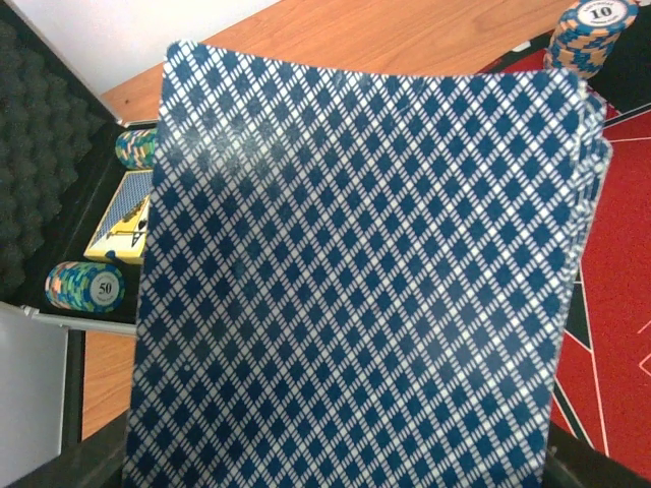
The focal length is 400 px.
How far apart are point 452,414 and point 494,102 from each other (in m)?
0.04

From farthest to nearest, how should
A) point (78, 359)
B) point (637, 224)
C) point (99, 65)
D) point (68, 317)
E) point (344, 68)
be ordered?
1. point (99, 65)
2. point (344, 68)
3. point (78, 359)
4. point (68, 317)
5. point (637, 224)

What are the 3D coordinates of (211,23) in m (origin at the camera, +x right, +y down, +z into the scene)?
(-0.140, -0.279, 0.498)

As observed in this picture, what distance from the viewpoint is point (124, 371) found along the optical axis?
1.005 feet

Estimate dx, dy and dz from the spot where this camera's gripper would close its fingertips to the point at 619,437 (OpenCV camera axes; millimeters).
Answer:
(146, 61, 101)

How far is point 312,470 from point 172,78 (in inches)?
2.44

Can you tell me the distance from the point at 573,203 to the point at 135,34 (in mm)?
562

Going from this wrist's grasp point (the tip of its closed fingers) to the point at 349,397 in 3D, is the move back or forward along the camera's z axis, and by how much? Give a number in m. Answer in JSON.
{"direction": "back", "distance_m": 0.036}

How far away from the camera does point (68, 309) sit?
0.32m

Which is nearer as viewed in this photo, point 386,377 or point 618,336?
point 386,377

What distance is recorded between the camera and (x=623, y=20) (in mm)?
256

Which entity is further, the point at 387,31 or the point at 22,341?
the point at 387,31

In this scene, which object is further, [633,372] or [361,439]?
[633,372]

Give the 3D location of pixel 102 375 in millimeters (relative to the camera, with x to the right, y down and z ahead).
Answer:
(-174, 103, 312)

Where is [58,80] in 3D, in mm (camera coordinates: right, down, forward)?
(-230, -144, 344)

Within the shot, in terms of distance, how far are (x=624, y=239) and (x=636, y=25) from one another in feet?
0.62

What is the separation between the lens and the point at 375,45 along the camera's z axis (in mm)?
390

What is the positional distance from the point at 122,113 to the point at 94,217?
0.604ft

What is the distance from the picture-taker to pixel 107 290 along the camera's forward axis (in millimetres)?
322

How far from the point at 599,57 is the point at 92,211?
1.385ft

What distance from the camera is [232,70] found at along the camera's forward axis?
0.192ft

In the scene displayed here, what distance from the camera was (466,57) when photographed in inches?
13.62

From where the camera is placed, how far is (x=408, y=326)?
0.190 feet

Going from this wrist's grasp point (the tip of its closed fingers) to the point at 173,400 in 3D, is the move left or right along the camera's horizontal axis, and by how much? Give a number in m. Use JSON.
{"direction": "left", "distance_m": 0.024}

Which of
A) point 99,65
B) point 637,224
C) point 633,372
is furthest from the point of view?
point 99,65

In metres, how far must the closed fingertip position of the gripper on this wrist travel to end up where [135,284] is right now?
0.29

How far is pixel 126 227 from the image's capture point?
33.8 cm
